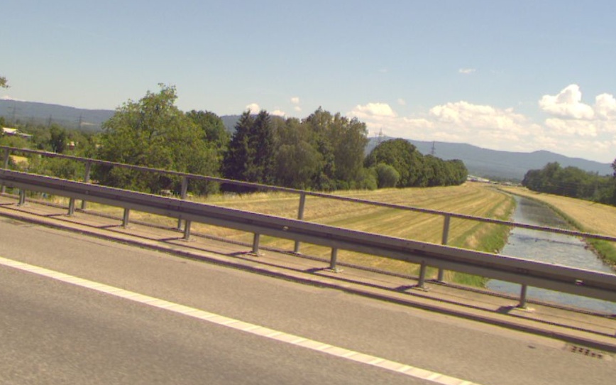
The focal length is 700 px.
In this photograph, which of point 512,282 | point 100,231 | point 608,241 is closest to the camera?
point 512,282

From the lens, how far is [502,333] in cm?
823

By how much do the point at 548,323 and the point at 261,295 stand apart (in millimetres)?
3459

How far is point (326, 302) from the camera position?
28.1 ft

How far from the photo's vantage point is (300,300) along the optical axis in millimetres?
8430

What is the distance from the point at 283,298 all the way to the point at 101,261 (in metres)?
2.60

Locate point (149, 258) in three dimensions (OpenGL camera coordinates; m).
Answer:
(-2.28, -0.92, -9.89)

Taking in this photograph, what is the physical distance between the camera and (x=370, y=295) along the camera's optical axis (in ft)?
30.2

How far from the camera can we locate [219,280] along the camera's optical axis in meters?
8.97

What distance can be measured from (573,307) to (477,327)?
7.26ft

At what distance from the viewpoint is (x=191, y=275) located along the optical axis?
9.13 metres

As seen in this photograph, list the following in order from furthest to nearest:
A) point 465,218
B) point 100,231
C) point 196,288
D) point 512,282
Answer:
point 100,231 > point 465,218 > point 512,282 > point 196,288

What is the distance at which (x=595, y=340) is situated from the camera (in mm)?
8186

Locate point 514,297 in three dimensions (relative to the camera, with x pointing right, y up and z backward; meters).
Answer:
(2.86, -1.40, -10.17)

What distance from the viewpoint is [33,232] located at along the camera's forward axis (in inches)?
430

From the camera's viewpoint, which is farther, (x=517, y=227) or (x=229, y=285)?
(x=517, y=227)

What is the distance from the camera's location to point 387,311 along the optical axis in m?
8.56

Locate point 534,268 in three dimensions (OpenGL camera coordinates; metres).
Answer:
(2.75, -0.89, -8.90)

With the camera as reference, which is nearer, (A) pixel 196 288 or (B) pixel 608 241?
(A) pixel 196 288

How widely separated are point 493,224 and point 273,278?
3229 millimetres

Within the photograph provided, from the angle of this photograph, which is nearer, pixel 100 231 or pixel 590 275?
pixel 590 275

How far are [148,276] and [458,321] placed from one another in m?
3.78

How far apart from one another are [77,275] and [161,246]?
2854 millimetres
